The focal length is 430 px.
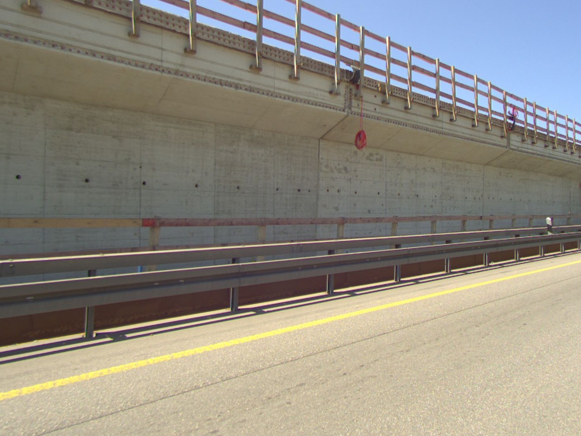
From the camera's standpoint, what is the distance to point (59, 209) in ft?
26.0

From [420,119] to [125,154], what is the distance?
9139mm

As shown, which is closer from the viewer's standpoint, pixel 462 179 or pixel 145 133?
pixel 145 133

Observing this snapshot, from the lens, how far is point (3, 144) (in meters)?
7.33

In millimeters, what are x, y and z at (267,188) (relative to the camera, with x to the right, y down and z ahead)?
(-594, -730, 10963)

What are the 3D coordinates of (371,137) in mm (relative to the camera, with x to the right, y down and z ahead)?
(2480, -2382, 13092)

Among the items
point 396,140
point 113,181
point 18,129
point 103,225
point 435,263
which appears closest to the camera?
point 103,225

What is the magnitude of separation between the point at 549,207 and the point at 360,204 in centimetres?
1568

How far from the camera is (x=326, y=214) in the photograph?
40.5 ft

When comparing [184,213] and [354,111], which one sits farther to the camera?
[354,111]

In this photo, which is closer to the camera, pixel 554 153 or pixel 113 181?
pixel 113 181

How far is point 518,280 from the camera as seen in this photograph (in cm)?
867

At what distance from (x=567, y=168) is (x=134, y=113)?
2401cm

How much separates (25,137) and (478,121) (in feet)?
47.8

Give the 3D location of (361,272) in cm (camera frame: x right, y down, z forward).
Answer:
(149, 110, 906)

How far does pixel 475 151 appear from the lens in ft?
55.1

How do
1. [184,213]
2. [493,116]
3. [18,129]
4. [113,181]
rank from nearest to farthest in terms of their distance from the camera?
[18,129]
[113,181]
[184,213]
[493,116]

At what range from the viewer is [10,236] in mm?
7431

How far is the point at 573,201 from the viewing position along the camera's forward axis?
25937mm

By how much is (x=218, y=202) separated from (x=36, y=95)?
13.6 feet

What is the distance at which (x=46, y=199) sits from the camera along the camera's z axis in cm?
778

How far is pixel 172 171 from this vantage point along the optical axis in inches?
367

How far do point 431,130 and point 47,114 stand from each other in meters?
10.9
